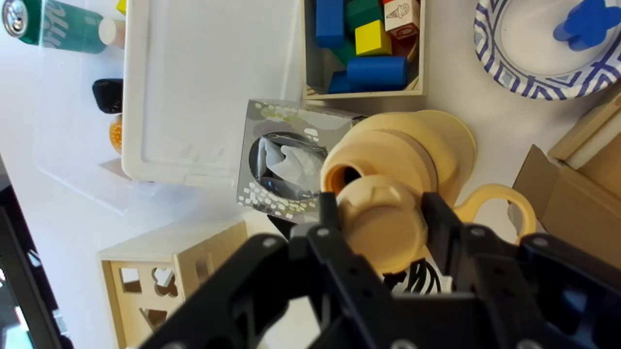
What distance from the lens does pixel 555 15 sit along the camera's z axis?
14.36 inches

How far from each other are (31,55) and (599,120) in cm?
92.7

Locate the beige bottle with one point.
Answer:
(436, 135)

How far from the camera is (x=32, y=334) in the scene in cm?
264.2

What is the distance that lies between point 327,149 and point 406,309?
0.254m

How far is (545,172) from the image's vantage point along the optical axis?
1.085 feet

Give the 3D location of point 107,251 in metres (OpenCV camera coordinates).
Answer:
(-0.276, 0.102, 0.481)

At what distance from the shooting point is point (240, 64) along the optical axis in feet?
1.476

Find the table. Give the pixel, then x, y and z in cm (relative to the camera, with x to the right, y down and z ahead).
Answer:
[455,87], at (16.5, -10.2, 41.3)

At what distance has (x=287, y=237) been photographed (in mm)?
434

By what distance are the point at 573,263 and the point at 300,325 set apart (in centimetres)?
47.3

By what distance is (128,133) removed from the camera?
0.432 metres

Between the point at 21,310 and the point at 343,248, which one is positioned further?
the point at 21,310

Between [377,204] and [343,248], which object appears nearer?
[343,248]

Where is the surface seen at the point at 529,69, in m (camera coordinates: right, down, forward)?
(0.229, -0.113, 0.379)

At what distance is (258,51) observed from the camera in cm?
45.1

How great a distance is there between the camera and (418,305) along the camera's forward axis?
0.305 feet

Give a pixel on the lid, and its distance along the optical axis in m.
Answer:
(383, 232), 0.161 m

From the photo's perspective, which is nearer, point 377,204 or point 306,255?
point 306,255

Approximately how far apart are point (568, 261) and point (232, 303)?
0.099m
